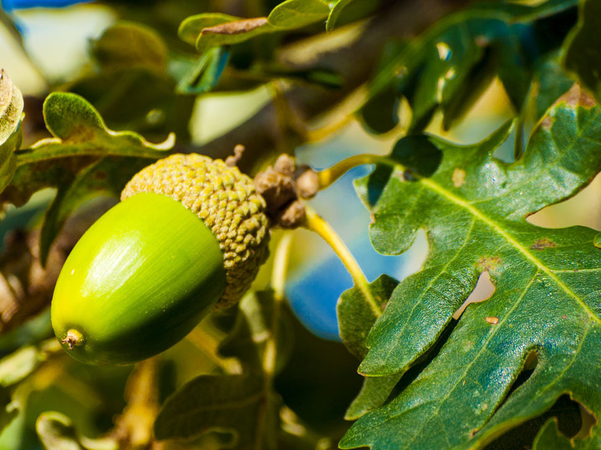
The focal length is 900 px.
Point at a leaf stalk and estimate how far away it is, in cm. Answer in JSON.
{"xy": [342, 255], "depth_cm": 11.1}
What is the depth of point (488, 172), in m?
0.110
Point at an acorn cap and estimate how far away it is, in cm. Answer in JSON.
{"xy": [216, 209], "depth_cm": 10.5}
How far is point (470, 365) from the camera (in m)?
0.092
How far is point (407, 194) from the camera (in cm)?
11.2
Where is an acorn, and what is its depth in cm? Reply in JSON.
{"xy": [160, 260], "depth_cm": 9.8}
